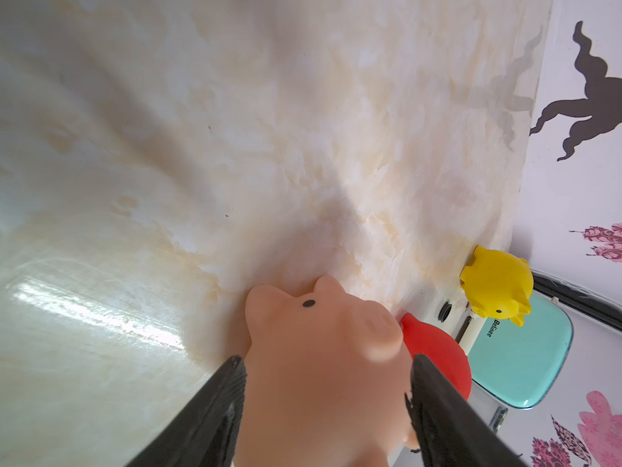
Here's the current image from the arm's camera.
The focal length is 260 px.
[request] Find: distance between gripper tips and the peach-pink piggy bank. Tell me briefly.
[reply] The distance from the fingertips to the peach-pink piggy bank is 2.4 centimeters.
